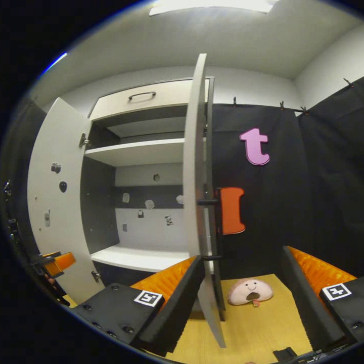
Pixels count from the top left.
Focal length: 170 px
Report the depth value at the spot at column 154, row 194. The spot at column 154, row 194 sits about 0.801m away.
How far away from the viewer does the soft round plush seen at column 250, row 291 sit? I'd estimate 0.542m.
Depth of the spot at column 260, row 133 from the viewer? The depth is 0.949m.
